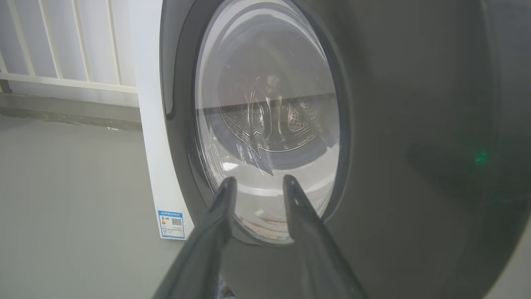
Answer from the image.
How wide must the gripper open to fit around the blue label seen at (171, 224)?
7.9 cm
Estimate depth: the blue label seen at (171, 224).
59.6 cm
